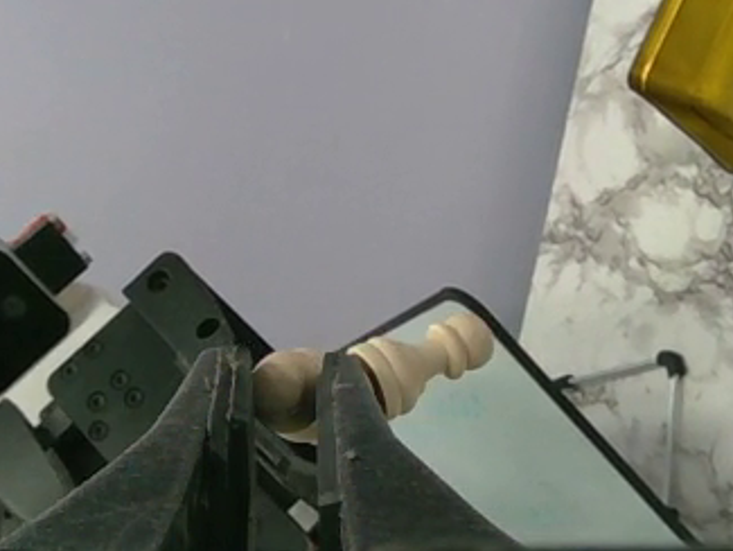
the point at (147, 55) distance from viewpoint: 0.835 m
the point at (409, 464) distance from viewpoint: 0.098 m
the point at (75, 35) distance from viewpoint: 0.820 m
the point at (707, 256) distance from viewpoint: 0.626 m
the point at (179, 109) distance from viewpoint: 0.842 m
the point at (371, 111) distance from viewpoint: 0.884 m
